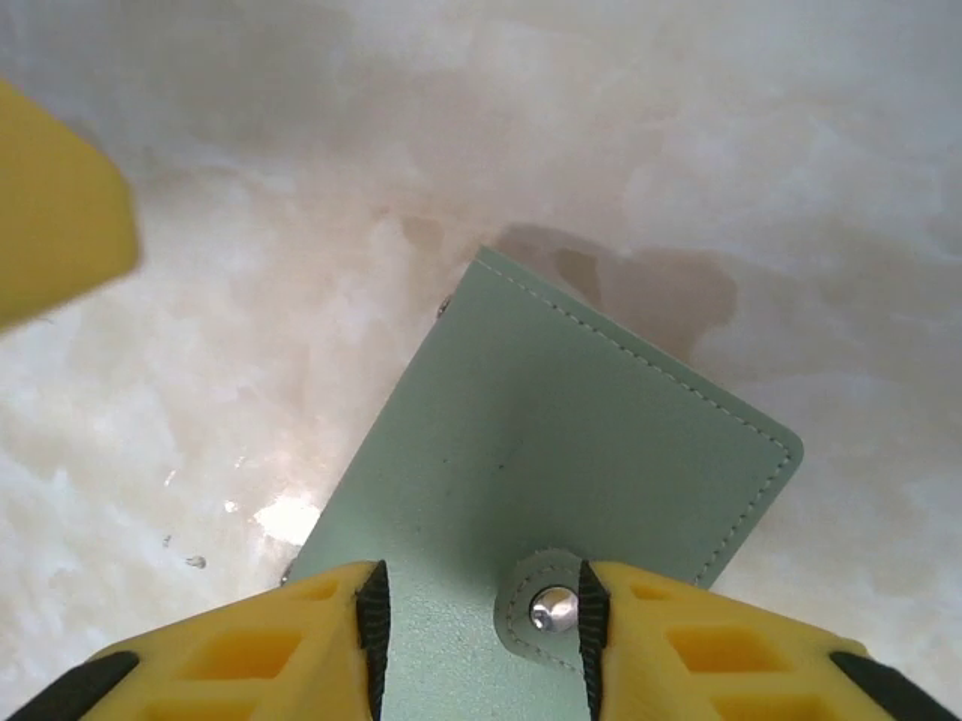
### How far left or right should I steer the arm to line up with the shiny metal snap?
13 millimeters to the right.

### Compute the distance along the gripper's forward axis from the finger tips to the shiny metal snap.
10 millimeters.

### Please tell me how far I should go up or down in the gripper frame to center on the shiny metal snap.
15 millimeters down.

